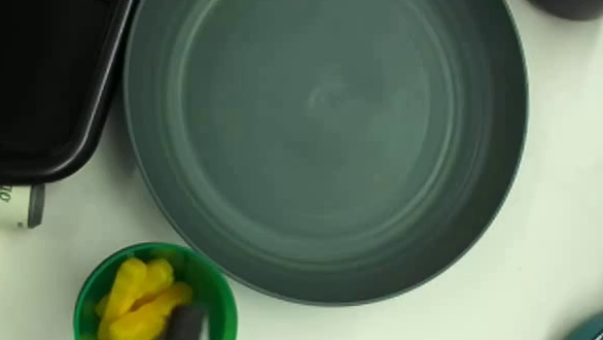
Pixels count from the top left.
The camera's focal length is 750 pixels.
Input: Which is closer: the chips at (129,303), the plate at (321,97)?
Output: the chips
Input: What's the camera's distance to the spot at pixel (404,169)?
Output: 49.4 centimetres
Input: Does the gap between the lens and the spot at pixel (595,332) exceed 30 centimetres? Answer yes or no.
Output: yes
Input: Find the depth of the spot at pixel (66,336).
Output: 42.9 centimetres
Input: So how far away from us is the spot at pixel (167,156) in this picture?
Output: 44.6 centimetres
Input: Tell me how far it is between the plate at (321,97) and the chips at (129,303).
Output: 18.3 centimetres
